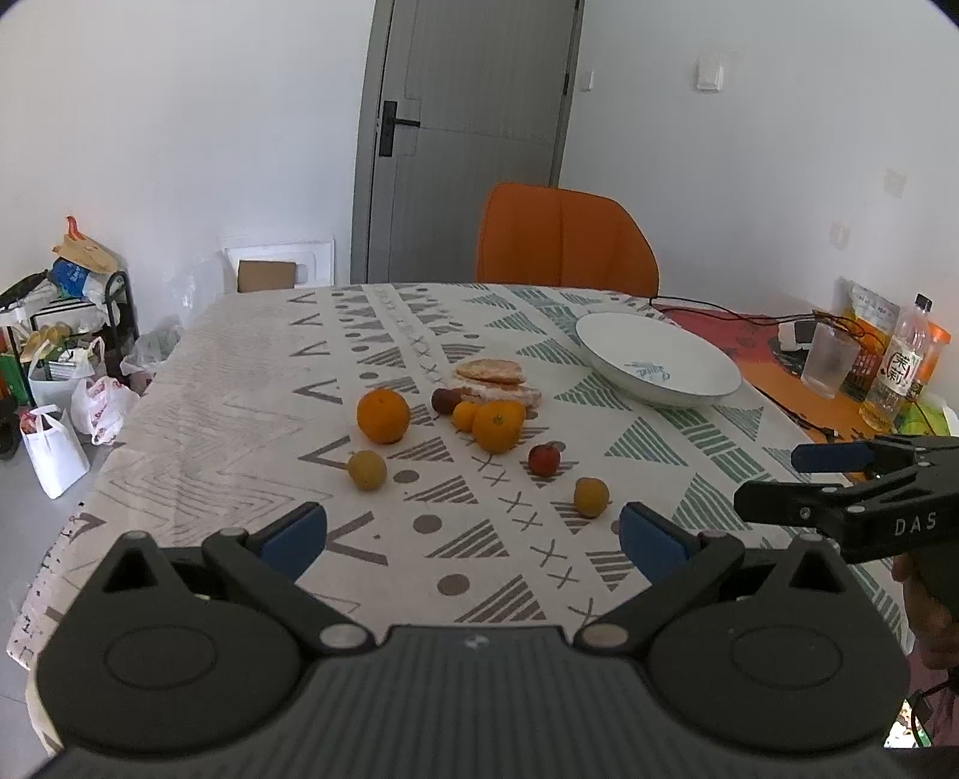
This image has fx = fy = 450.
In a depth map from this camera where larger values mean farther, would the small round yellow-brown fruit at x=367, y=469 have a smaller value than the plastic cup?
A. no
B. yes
B
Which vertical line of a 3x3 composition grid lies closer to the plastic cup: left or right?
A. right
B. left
A
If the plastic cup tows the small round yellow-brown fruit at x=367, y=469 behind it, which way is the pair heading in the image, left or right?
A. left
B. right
B
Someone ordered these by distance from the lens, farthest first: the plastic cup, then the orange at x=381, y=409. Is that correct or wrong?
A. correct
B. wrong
A
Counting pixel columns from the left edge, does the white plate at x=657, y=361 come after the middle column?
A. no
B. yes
B
